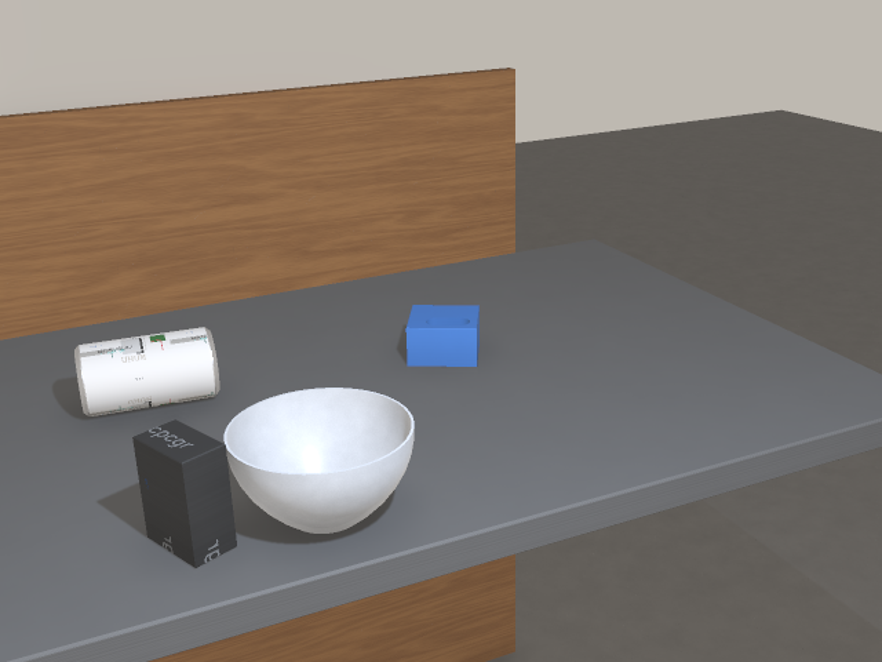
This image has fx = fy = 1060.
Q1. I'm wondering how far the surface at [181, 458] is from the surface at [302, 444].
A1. 5.5 inches

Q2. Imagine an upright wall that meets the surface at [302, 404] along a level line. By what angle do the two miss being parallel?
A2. 7 degrees

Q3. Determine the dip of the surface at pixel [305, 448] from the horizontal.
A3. 56 degrees

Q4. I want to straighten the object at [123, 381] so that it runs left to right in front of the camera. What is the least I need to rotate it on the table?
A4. 19 degrees

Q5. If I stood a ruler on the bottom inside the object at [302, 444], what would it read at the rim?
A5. 2.5 inches

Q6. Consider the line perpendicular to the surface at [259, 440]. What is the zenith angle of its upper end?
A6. 69 degrees

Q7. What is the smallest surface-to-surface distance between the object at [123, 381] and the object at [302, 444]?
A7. 6.2 inches

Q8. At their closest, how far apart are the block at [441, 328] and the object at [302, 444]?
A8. 8.4 inches

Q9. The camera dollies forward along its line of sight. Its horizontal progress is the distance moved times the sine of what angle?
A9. 68 degrees

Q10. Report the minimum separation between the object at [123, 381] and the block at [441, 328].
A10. 7.4 inches

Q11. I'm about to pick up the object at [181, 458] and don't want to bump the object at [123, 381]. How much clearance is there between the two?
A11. 7.3 inches

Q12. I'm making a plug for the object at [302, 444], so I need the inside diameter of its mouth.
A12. 5.3 inches

